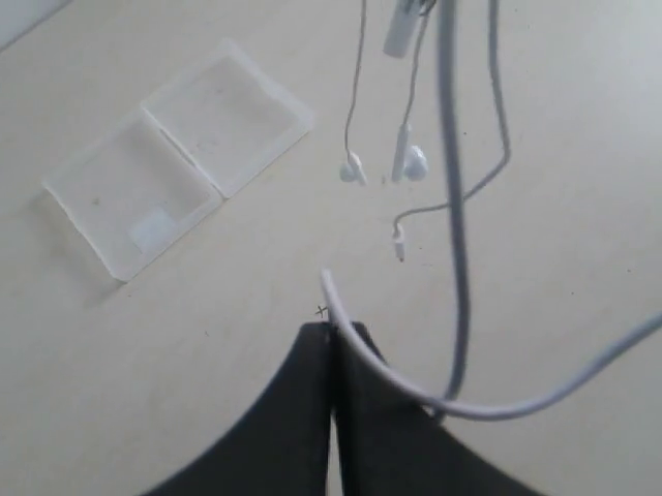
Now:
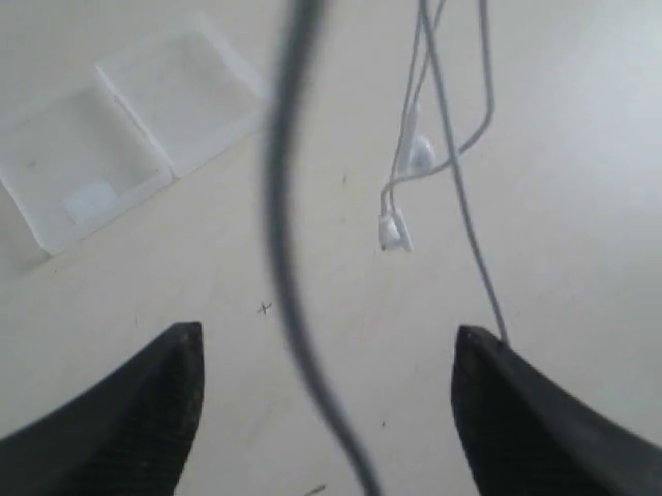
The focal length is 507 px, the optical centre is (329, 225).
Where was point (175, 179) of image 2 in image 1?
[224, 199]
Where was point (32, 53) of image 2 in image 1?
[82, 96]
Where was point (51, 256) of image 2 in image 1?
[123, 283]
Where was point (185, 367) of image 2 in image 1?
on the gripper
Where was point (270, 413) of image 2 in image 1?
hidden
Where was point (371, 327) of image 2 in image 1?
[420, 322]
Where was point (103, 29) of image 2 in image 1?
[143, 66]
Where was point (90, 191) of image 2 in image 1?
[150, 220]
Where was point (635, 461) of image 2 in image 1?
on the gripper
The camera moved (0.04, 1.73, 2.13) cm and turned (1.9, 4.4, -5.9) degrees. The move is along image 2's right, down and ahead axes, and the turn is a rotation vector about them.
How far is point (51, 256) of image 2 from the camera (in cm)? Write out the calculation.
In image 1: (123, 283)
Lens distortion: small
With the camera's turn undone = (123, 283) rotated by (-1.9, -4.4, 5.9) degrees = (69, 278)
Shift in y = 278 - 256 = 22 px
Pixels from centre = 278 - 225 = 53 px
Depth = (focal length * move down - pixels from centre * move ahead) / shift = (507 * 1.73 - 53 * 2.13) / 22 = (877.11 - 112.89) / 22 = 764.22 / 22 = 34.7 cm
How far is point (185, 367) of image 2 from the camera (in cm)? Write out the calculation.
In image 1: it moves with the camera, so can't triangulate
Estimated depth ~ 10.4 cm
